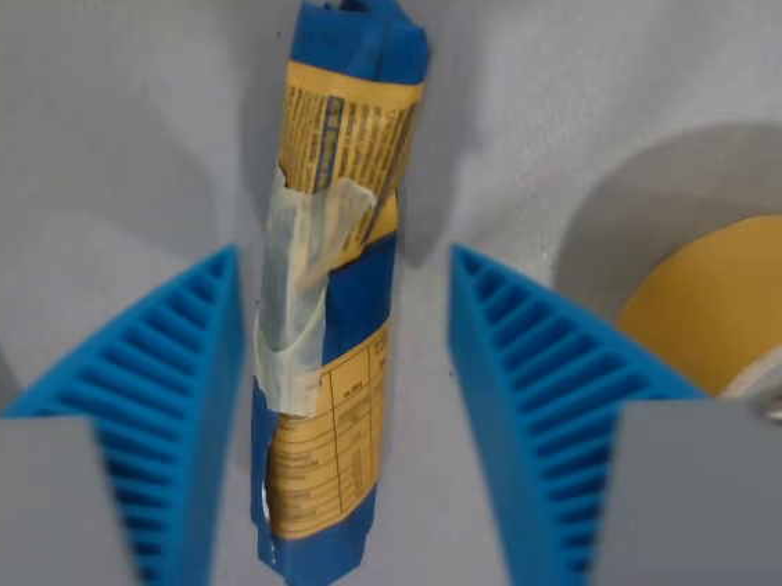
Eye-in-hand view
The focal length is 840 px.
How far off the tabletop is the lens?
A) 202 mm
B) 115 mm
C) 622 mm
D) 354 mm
A
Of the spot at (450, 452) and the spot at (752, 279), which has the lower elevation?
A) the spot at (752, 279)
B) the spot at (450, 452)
B
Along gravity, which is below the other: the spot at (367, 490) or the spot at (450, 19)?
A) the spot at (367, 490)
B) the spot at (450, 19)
B
